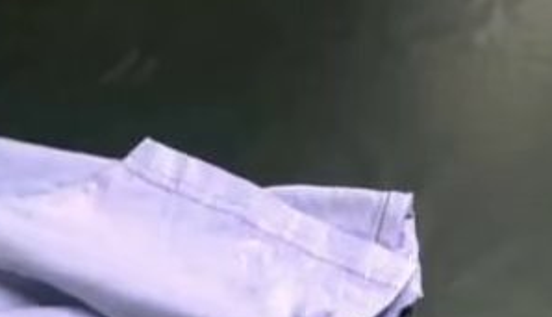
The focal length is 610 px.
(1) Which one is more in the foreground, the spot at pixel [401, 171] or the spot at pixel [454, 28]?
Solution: The spot at pixel [401, 171].
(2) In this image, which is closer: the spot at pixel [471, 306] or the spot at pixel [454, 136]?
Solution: The spot at pixel [471, 306].
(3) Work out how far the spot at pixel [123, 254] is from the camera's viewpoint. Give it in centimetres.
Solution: 26.8 cm.
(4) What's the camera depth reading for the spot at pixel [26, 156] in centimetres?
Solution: 32.9 cm.
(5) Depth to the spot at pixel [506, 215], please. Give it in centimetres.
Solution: 32.1 cm.
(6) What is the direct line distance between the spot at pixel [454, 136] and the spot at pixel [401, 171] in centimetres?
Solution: 4.7 cm.
